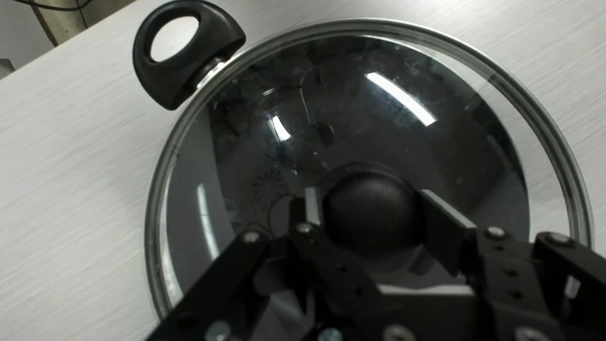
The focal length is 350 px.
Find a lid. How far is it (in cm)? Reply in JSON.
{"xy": [362, 91], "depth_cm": 22.2}
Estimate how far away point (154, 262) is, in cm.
21.3
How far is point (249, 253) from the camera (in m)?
0.110
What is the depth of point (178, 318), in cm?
8.5
